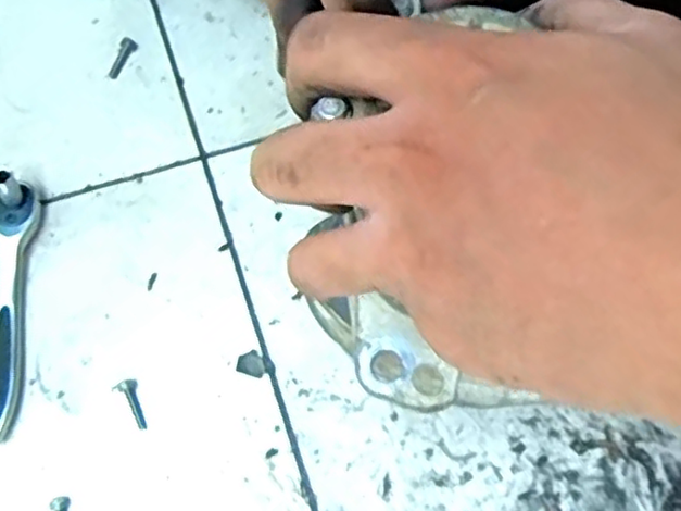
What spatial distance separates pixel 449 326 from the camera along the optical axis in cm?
16.9

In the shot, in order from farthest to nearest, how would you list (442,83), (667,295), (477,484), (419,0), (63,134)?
(63,134), (477,484), (419,0), (442,83), (667,295)

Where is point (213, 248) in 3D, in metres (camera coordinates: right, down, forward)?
(-0.076, -0.004, 0.443)

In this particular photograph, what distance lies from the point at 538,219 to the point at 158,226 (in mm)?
327

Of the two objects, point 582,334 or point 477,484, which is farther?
point 477,484

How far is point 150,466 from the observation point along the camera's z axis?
1.308ft

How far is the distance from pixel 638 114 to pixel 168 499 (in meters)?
0.327

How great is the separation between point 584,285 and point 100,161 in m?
0.368

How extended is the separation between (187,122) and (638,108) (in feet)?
1.166

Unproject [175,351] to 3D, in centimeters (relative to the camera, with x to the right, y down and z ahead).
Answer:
(-9.4, 5.5, 42.1)

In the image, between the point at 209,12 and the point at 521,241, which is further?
the point at 209,12

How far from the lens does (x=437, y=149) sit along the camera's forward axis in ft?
0.548

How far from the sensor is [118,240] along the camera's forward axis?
0.440m

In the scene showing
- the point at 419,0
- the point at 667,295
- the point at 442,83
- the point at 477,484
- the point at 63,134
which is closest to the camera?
the point at 667,295

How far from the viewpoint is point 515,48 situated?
0.559ft

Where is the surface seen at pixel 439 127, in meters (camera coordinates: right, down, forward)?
(0.022, -0.029, 0.168)

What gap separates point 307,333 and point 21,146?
21.3 cm

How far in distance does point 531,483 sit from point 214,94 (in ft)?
0.990

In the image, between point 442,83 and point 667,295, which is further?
point 442,83

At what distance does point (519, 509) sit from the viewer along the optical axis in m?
0.404

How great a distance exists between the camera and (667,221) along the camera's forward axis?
0.143 meters

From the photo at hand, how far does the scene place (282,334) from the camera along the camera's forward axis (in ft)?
1.402

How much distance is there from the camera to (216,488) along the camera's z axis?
398mm
